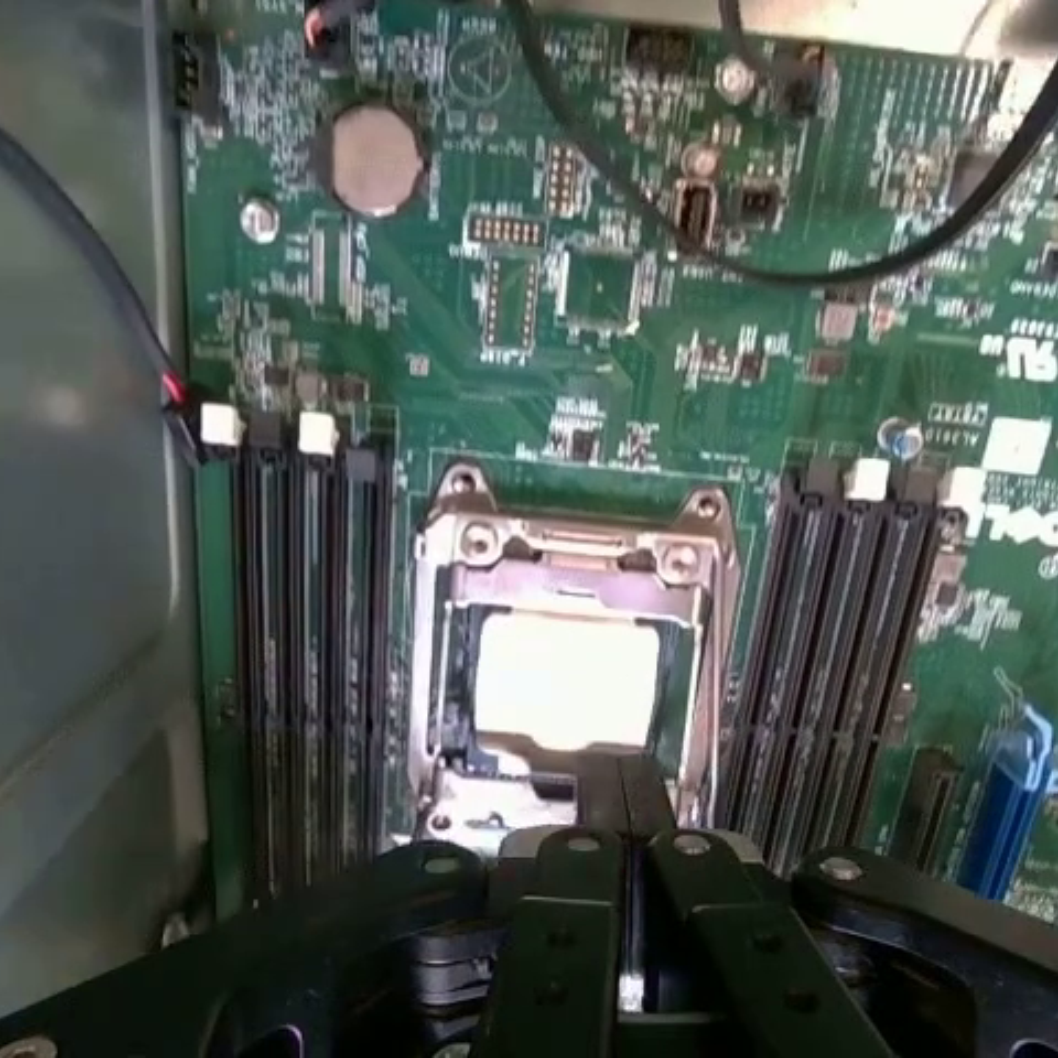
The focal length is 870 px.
Prompt: open gripper how much for the cpu at (563,673) (cm)? A rough figure will do.
Response: 4 cm

Prompt: The coin battery at (378,162) width (cm)? A rough figure will do.
Response: 2 cm

Prompt: Along the viewing direction, how far away is the socket at (574,532) (cm)? A rough figure will do.
Response: 20 cm

Prompt: What's the length of the vector from the socket at (574,532) to the cpu at (563,673) (cm)? A rough figure will do.
Response: 4 cm

Prompt: what is distance of the coin battery at (378,162) to the camera
[cm] A rough figure will do.
Response: 17 cm

